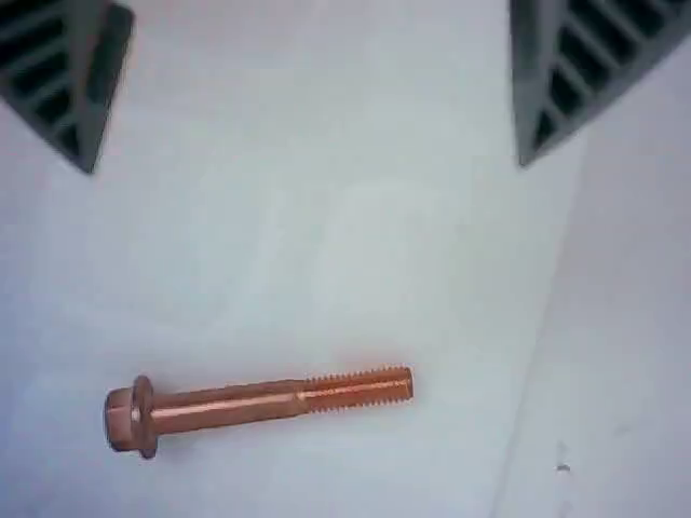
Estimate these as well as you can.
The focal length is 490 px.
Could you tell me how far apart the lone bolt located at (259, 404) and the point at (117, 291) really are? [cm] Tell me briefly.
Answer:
The distance from the lone bolt located at (259, 404) to the point at (117, 291) is 10.8 cm.
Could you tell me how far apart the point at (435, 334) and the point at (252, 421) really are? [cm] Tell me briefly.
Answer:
The distance from the point at (435, 334) to the point at (252, 421) is 10.4 cm.
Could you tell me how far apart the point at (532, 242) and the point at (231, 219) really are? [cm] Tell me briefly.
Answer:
The distance from the point at (532, 242) to the point at (231, 219) is 16.9 cm.
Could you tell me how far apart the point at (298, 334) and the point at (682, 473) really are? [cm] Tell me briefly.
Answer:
The distance from the point at (298, 334) to the point at (682, 473) is 19.9 cm.
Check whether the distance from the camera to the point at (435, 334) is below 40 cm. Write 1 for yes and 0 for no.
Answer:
1
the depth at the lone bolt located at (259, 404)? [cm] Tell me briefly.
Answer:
The depth of the lone bolt located at (259, 404) is 24.1 cm.
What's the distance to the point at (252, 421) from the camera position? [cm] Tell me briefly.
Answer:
The camera is separated from the point at (252, 421) by 24.3 cm.
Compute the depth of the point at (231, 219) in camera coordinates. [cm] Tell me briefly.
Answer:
The point at (231, 219) has a depth from the camera of 28.3 cm.
